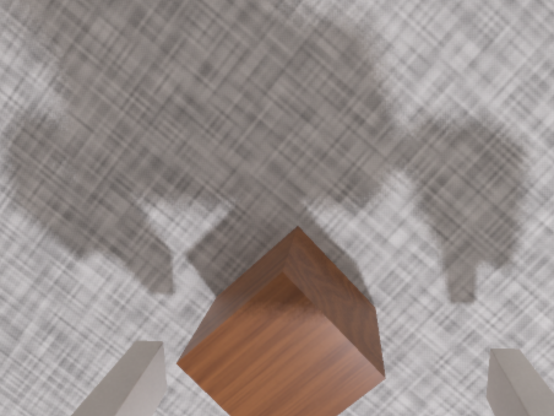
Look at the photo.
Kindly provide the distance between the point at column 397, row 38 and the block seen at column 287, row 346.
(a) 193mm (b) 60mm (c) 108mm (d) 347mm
c
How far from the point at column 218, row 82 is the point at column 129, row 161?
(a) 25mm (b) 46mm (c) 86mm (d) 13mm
b
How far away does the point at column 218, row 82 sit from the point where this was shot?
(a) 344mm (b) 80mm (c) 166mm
c
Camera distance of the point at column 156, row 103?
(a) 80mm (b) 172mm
b
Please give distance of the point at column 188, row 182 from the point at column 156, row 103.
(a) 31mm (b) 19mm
a
